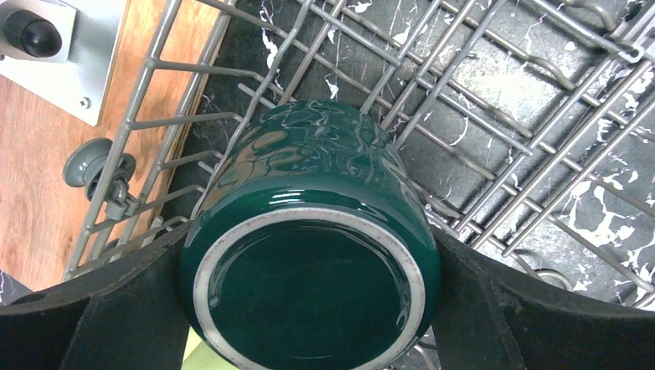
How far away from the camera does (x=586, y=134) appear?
0.189 metres

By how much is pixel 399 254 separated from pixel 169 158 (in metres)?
0.190

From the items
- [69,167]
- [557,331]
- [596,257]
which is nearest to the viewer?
[557,331]

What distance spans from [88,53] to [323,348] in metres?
0.237

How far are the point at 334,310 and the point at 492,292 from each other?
0.044m

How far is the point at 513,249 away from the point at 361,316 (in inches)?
5.53

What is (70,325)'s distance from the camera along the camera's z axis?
0.061 metres

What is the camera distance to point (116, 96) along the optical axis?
9.24 inches

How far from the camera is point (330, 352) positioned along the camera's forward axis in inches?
4.41

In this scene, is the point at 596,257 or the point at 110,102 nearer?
the point at 596,257

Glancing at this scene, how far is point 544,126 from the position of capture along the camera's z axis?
0.630ft

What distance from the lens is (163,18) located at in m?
0.130

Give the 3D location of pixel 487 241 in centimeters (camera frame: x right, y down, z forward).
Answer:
(9.4, 3.3, 21.3)

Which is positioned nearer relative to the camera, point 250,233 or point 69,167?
point 250,233

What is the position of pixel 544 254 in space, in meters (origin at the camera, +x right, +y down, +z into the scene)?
(0.124, 0.040, 0.208)

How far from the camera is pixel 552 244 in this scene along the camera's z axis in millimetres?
206

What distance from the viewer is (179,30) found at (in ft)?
0.706

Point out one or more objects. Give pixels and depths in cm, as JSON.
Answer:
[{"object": "dark green mug", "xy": [309, 236], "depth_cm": 9.7}, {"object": "wooden board", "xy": [19, 168], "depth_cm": 27.1}]
